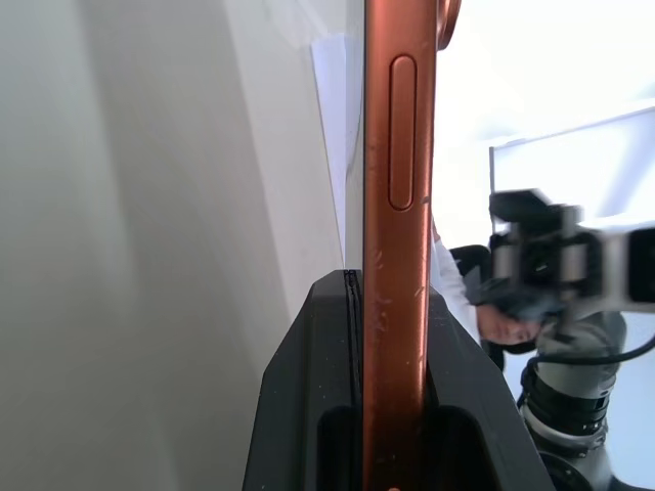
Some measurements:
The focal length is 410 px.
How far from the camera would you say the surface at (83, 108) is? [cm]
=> Close to 9.6 cm.
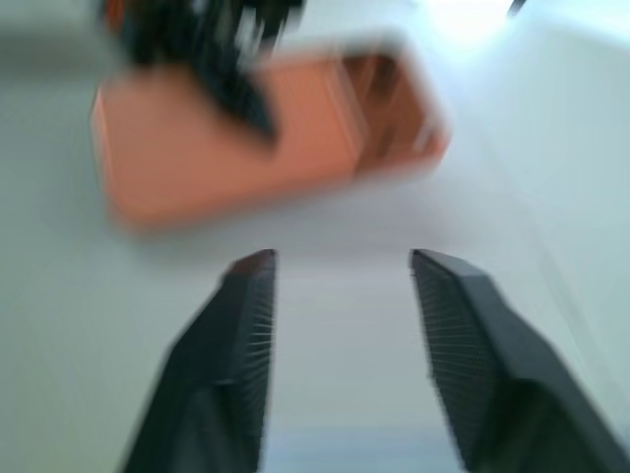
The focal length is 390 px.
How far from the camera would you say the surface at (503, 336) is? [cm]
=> Close to 6.3 cm.
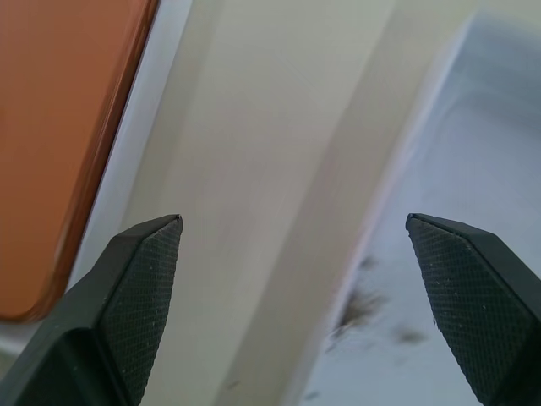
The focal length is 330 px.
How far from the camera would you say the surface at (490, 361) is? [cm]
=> Close to 6.7 cm.
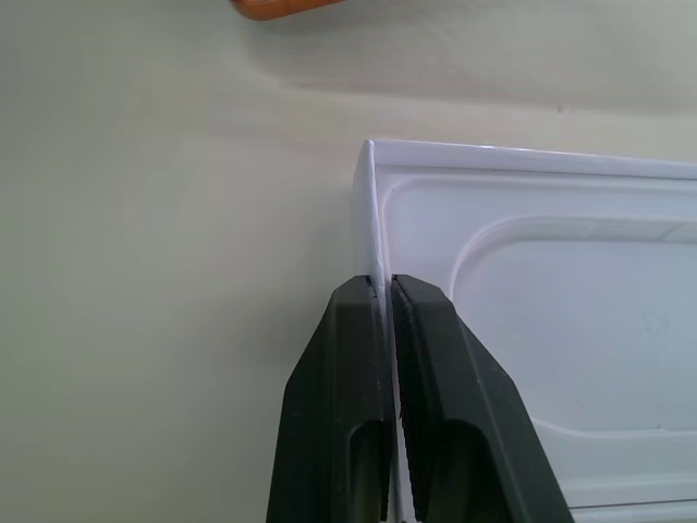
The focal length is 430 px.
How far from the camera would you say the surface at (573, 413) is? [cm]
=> Close to 9.6 cm.
